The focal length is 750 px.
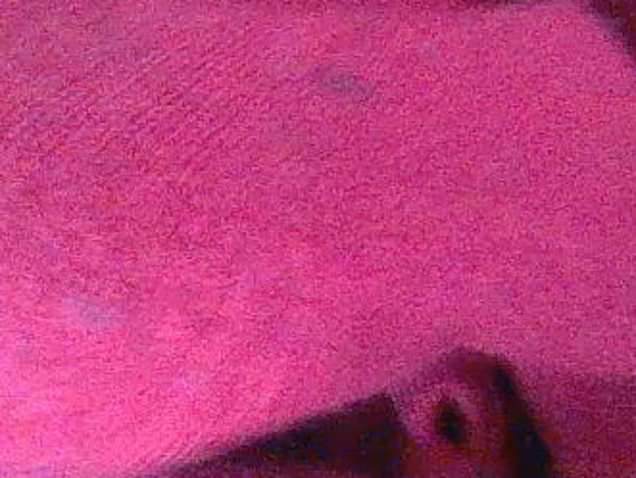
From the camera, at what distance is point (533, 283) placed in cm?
8.6

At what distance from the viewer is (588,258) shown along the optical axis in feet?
0.283

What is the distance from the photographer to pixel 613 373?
86 mm

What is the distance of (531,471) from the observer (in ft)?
0.306

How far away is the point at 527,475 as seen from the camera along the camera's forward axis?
0.093 meters

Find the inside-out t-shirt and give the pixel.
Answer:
(266, 143)

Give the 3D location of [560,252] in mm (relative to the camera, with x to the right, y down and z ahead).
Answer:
(29, 2, 86)

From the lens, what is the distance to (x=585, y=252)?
8.6 centimetres

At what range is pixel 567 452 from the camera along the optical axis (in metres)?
0.089

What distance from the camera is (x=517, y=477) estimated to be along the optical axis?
3.66 inches
